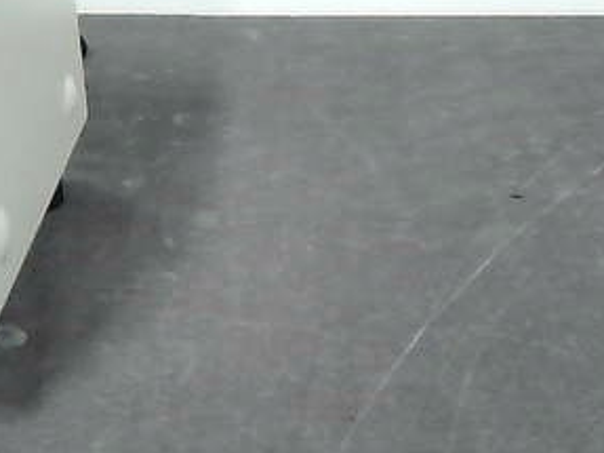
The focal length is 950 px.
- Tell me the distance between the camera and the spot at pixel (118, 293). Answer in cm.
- Approx. 38.0 cm
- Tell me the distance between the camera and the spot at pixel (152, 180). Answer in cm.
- Approx. 47.1 cm
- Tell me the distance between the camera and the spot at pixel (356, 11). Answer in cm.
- Approx. 71.5 cm
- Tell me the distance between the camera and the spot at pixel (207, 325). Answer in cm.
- Approx. 36.3 cm
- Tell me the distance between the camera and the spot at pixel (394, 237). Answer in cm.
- Approx. 42.9 cm
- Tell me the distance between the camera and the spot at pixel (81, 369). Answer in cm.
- Approx. 33.5 cm
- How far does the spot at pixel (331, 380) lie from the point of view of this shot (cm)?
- Approx. 33.6 cm
